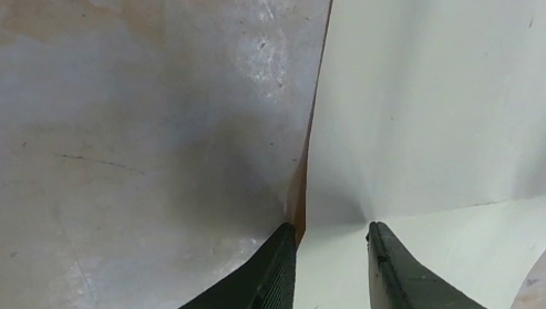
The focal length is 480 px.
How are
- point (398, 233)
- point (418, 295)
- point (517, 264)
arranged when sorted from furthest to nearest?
point (517, 264) > point (398, 233) > point (418, 295)

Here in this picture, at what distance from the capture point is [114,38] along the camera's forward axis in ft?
0.349

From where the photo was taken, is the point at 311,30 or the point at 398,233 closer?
the point at 311,30

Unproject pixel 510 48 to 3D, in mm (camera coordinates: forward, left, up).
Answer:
(148, -77, 35)

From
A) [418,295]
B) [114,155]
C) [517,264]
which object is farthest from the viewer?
[517,264]

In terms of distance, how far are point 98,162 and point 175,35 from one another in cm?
3.5

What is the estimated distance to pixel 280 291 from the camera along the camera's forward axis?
0.112m

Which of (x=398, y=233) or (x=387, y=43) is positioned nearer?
(x=387, y=43)

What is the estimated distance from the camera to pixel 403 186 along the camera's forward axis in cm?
16.1

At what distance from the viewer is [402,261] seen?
4.31 inches

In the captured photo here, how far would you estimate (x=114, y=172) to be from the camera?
0.121 metres

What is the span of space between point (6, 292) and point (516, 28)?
163 millimetres

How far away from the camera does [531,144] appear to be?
0.176m

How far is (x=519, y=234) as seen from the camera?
0.671 feet

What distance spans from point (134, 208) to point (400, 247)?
0.228ft

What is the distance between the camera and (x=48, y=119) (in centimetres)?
10.9

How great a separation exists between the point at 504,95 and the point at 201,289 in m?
0.120

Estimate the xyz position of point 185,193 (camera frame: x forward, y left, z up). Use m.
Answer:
(0.131, 0.023, -0.010)

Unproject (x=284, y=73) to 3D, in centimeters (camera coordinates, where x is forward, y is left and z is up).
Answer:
(12.5, -0.3, 2.1)

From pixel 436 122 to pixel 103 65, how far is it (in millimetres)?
100

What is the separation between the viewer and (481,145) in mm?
166

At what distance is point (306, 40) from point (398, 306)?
0.227ft

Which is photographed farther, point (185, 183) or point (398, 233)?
point (398, 233)
